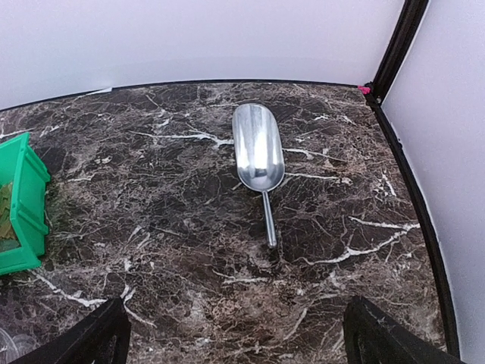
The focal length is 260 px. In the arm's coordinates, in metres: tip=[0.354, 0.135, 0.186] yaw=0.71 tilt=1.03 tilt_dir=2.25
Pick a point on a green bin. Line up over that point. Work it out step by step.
Green bin: at (23, 170)
Where the gripper would land: (231, 326)
Error right in the picture ≈ -0.270 m
Error up in the picture ≈ 0.148 m
Picture right, in the arm's axes = (cos(yaw), sin(yaw)) = (cos(0.71), sin(0.71)) = (0.758, 0.652)
Picture up, in the arm's axes = (-sin(yaw), cos(yaw)) = (-0.652, 0.758)
Move = error right × picture right + error up × picture up = -0.270 × (0.758, 0.652) + 0.148 × (-0.652, 0.758) = (-0.301, -0.064) m
Goal = tip + move = (0.354, 0.135) + (-0.301, -0.064) = (0.053, 0.071) m
Distance to move = √((-0.301)² + (-0.064)²) = 0.308 m
Lined up to begin with (within 0.02 m)? 0.308 ≥ 0.02, so no
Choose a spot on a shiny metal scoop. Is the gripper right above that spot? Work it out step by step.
Shiny metal scoop: at (260, 162)
Where the gripper would land: (231, 326)
Error right in the picture ≈ 0.032 m
Error up in the picture ≈ 0.174 m
Picture right, in the arm's axes = (cos(yaw), sin(yaw)) = (cos(0.71), sin(0.71)) = (0.758, 0.652)
Picture up, in the arm's axes = (-sin(yaw), cos(yaw)) = (-0.652, 0.758)
Move = error right × picture right + error up × picture up = 0.032 × (0.758, 0.652) + 0.174 × (-0.652, 0.758) = (-0.089, 0.153) m
Goal = tip + move = (0.354, 0.135) + (-0.089, 0.153) = (0.265, 0.288) m
Distance to move = √((-0.089)² + 0.153²) = 0.177 m
Lined up (within 0.02 m)? 0.177 ≥ 0.02, so no
